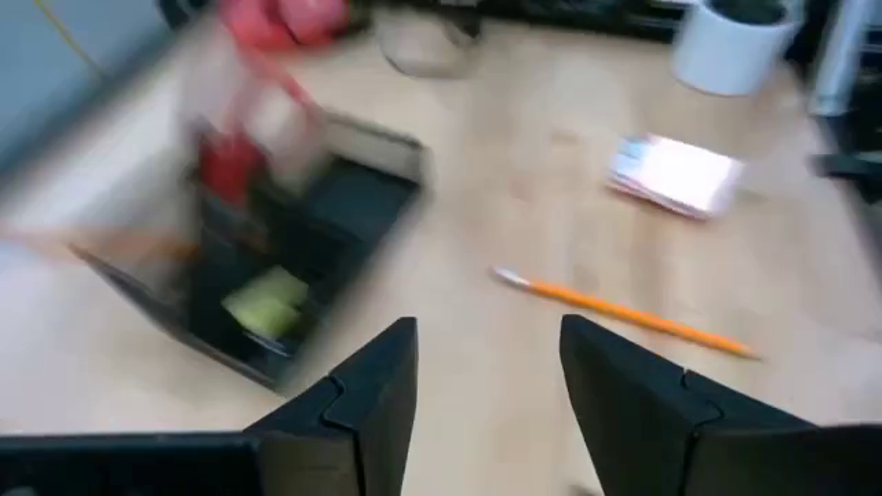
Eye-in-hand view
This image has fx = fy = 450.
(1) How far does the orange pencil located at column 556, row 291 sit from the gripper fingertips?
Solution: Something like 0.224 m.
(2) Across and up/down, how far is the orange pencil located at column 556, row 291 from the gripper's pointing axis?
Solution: The gripper should go 0.069 m right and 0.080 m down.
